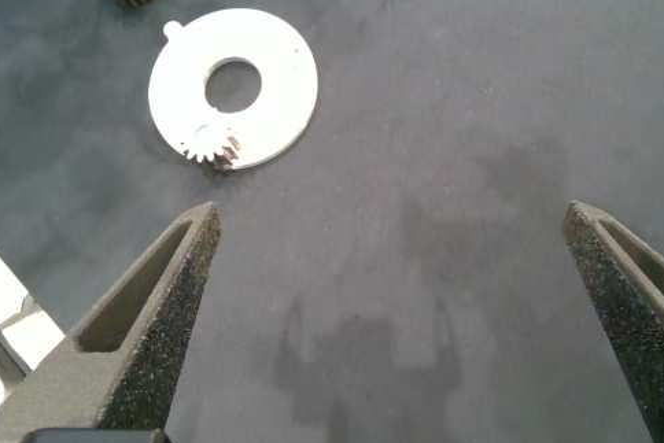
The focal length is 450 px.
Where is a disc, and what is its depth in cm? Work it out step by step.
Pixel: (279, 95)
Opposite edges: (148, 89), (317, 89)
Span in the image = 317 - 148 = 169 px
True span: about 13.8 cm
Distance = focal length * true span / span in the image = 450 * 13.8 / 169 = 36.7 cm
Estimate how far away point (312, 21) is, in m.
0.374
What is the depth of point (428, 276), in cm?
33.4
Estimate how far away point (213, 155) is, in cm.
33.8
